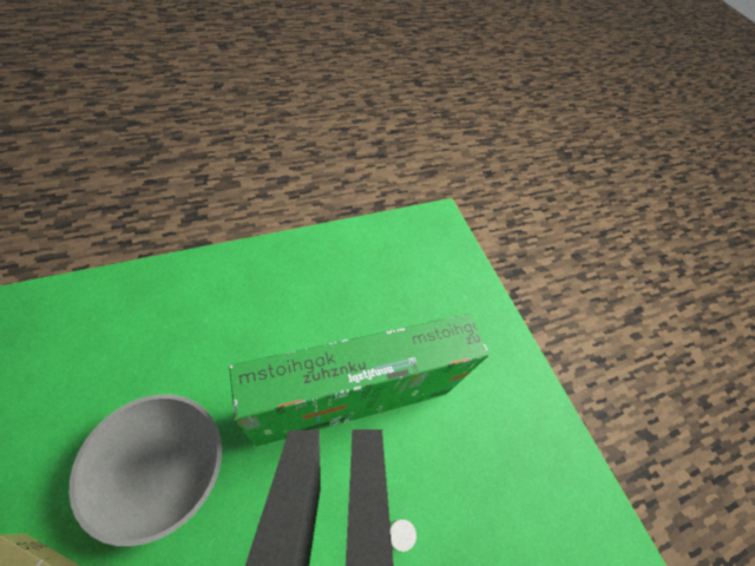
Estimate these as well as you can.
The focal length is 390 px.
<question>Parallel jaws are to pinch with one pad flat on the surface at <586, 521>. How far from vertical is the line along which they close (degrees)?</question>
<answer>0</answer>
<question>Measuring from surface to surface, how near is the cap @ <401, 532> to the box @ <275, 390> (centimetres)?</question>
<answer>7.5</answer>
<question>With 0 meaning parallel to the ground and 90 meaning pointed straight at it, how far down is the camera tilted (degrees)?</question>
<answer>58</answer>
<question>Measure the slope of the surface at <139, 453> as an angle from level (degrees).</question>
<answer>0</answer>
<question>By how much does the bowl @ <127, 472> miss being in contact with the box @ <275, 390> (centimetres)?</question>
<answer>2.0</answer>
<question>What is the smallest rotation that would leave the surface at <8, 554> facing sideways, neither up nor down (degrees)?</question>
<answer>90</answer>
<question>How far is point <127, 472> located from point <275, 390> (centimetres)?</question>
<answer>14.5</answer>
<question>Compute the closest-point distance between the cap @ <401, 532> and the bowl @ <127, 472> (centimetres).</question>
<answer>12.2</answer>
